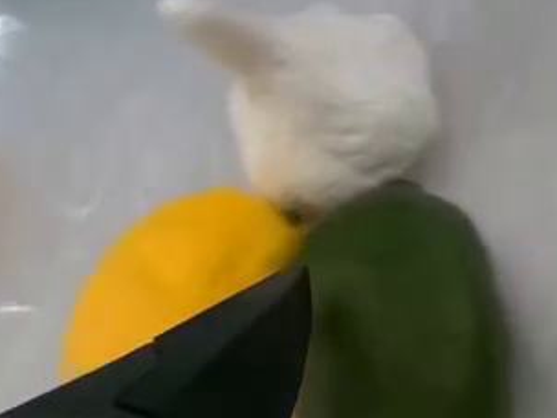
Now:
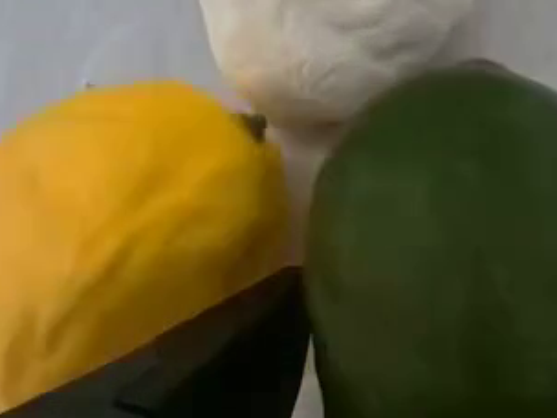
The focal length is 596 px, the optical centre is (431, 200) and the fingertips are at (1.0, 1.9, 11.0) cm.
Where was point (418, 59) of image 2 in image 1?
[395, 171]
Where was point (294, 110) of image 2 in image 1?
[306, 211]
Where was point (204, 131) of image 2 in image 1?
[256, 227]
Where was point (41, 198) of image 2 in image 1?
[150, 284]
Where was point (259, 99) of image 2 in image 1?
[281, 204]
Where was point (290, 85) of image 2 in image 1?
[302, 194]
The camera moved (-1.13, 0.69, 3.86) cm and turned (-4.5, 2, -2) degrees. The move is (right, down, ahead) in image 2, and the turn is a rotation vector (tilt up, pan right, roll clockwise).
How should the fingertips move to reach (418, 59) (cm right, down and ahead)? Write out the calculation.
In image 1: (395, 171)
Lens distortion: small
Corrected for the turn = (395, 171) rotated by (4.5, -2, 2) degrees = (376, 122)
Disparity in y = 122 - 59 = 63 px
Pixels from centre = 122 - 200 = -78 px
Depth = (focal length · move down - pixels from centre · move ahead) / disparity = (596 · 0.69 - (-78) · 3.86) / 63 = (411.24 - (-301.08)) / 63 = 712.32 / 63 = 11.3 cm
Right of the camera = (x - centre x) · depth / focal length = (418 - 431) · 11.3 / 596 = -0.2 cm
Down from the camera = (y - centre y) · depth / focal length = (59 - 200) · 11.3 / 596 = -2.7 cm
From the fingertips = (right, down, depth) - fingertips = (-0.2, -2.7, 11.3) - (1.0, 1.9, 11.0) = (-1.2, -4.6, 0.3) cm
Would the fingertips close on that exact spot? no
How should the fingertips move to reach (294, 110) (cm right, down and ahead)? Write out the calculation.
In image 1: (306, 211)
Lens distortion: small
Corrected for the turn = (306, 211) rotated by (4.5, -2, 2) degrees = (284, 159)
Disparity in y = 159 - 110 = 49 px
Pixels from centre = 159 - 200 = -41 px
Depth = (focal length · move down - pixels from centre · move ahead) / disparity = (596 · 0.69 - (-41) · 3.86) / 49 = (411.24 - (-158.26)) / 49 = 569.5 / 49 = 11.6 cm
Right of the camera = (x - centre x) · depth / focal length = (294 - 431) · 11.6 / 596 = -2.7 cm
Down from the camera = (y - centre y) · depth / focal length = (110 - 200) · 11.6 / 596 = -1.8 cm
From the fingertips = (right, down, depth) - fingertips = (-2.7, -1.8, 11.6) - (1.0, 1.9, 11.0) = (-3.7, -3.7, 0.6) cm
Would the fingertips close on that exact spot? no
